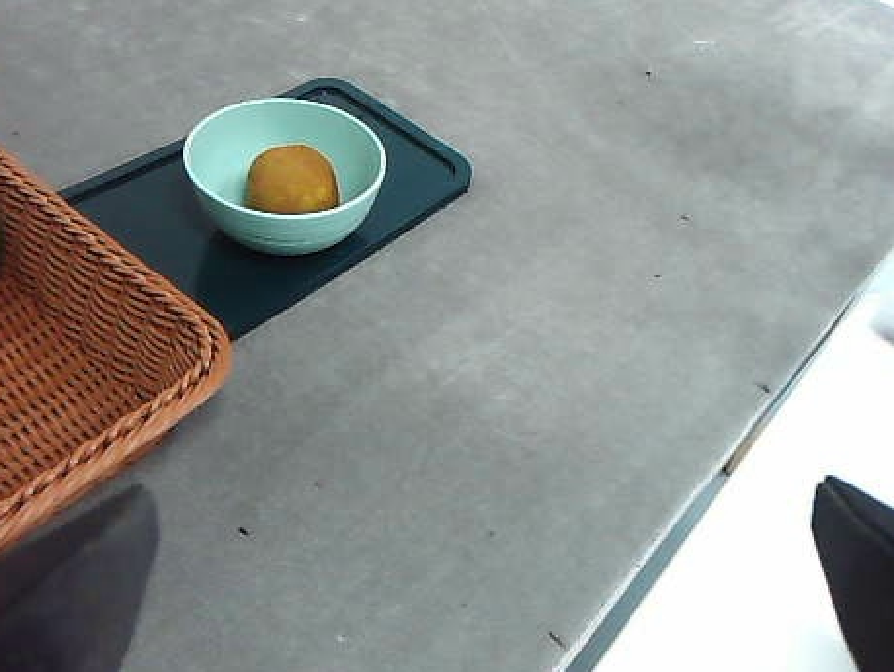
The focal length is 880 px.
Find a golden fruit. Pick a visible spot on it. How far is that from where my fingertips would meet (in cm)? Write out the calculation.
Where the fingertips would meet: pixel (496, 504), depth ≈ 12.3 cm
Golden fruit: pixel (293, 178), depth ≈ 54.3 cm
Forward = object depth - fingertip depth = 54.3 - 12.3 = 42.0 cm
Right of the fingertips ≈ -12.1 cm
Down from the fingertips ≈ -9.9 cm
Total distance = √(forward² + right² + down²) = √(42.0² + (-12.1)² + (-9.9)²) = 44.8 cm
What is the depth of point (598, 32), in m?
0.84
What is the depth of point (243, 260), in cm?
55.4
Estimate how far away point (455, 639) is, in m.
0.41
